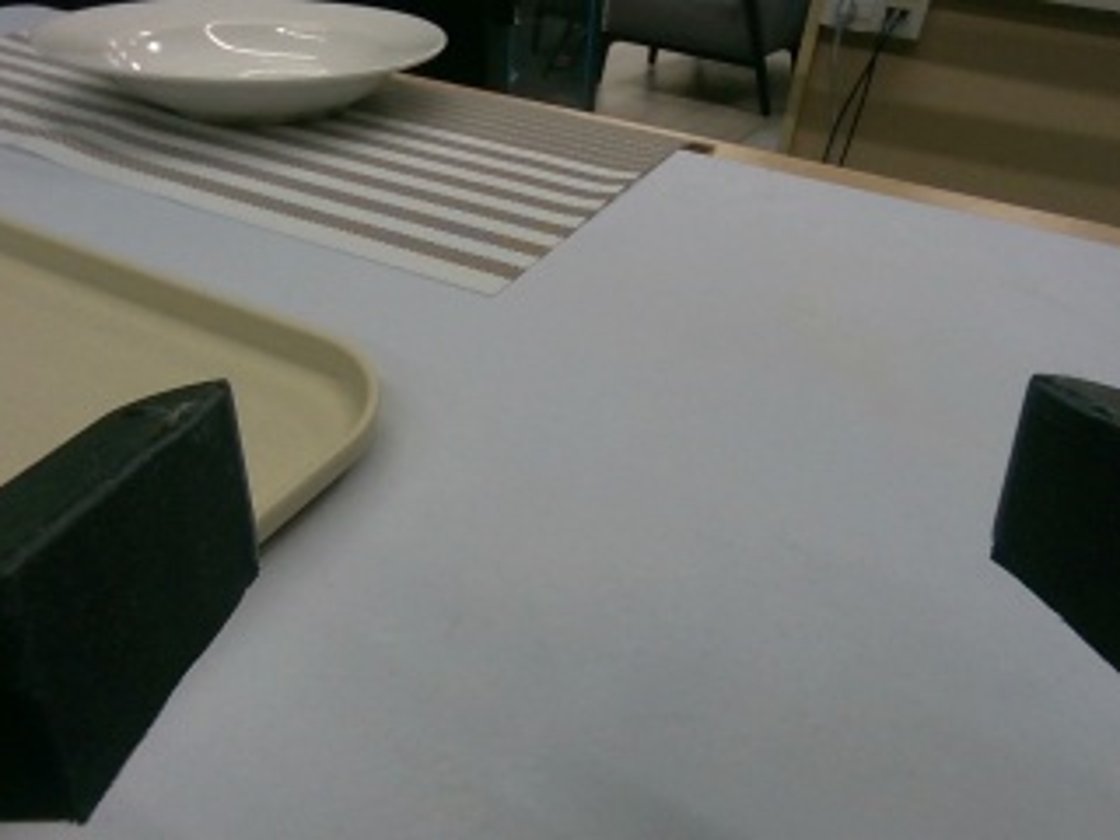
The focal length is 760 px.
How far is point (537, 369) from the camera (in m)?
0.24
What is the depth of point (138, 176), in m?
0.33
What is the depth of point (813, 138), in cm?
145.3
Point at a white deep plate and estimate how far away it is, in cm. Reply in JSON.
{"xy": [257, 43], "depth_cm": 48.1}
